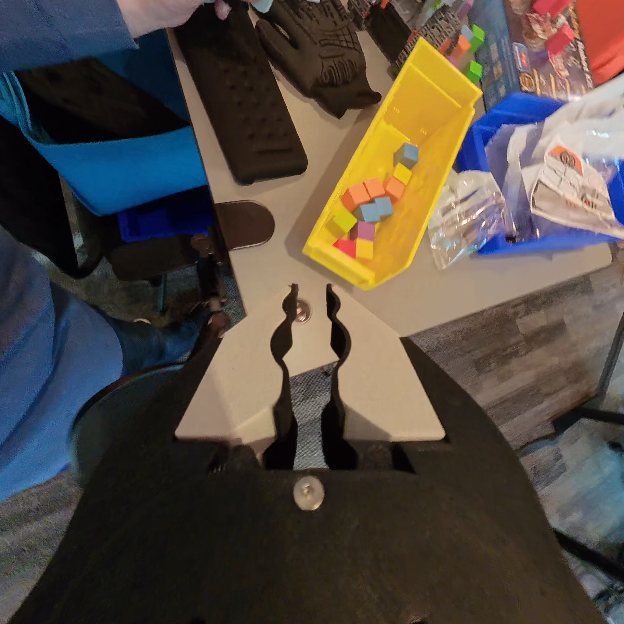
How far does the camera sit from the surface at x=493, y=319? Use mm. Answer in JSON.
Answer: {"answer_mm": 1859}
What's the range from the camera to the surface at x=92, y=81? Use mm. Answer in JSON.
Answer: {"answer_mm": 567}
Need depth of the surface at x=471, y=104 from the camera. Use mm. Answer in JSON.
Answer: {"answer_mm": 346}
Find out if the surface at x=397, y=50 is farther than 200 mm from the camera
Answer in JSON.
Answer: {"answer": true}
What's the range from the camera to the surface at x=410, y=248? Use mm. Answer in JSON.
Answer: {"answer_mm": 281}
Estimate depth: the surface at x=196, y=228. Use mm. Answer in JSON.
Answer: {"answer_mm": 785}
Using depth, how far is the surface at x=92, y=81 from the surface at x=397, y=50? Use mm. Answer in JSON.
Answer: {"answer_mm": 635}
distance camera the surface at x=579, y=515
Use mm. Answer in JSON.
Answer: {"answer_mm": 1829}
